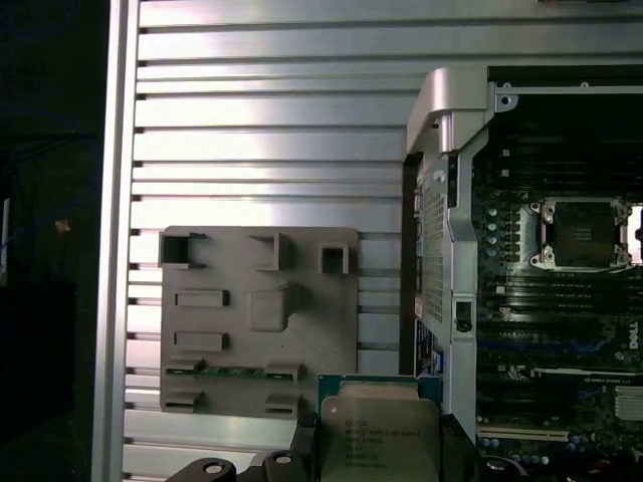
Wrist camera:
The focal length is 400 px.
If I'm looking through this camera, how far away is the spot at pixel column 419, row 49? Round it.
44 cm

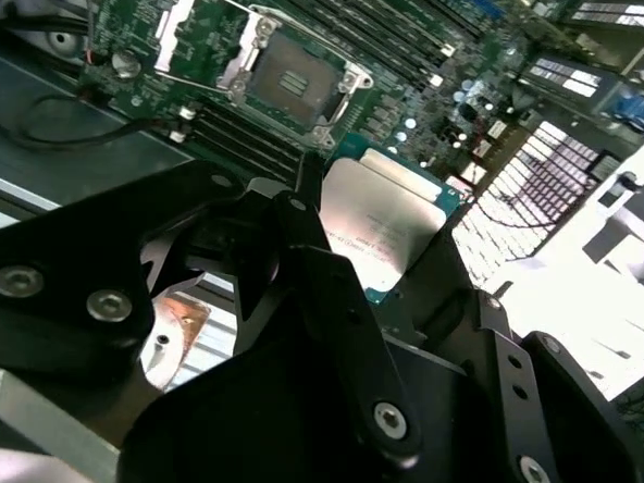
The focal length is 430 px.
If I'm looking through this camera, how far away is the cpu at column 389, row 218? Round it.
15 cm

